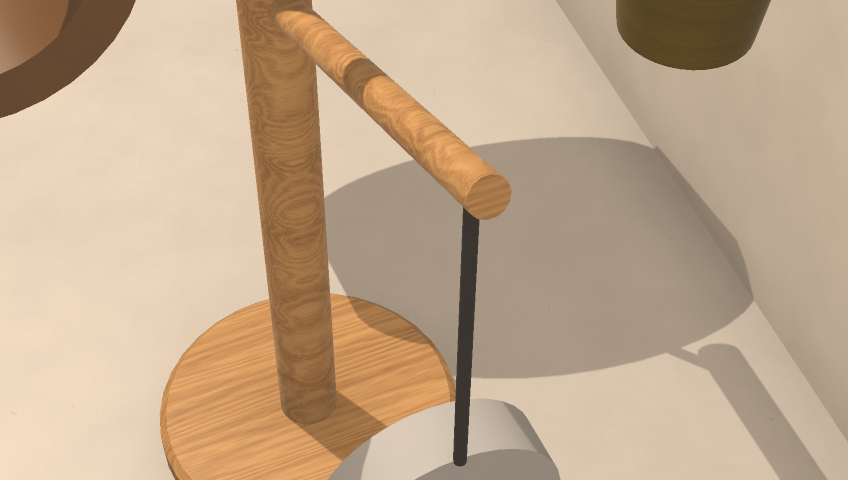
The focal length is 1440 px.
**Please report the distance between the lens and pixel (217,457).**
22.3 inches.

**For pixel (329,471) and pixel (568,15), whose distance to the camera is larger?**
Pixel (568,15).

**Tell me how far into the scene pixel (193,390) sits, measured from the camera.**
23.2 inches.

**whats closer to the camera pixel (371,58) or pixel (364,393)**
Pixel (364,393).

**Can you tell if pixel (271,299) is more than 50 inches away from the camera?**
No.

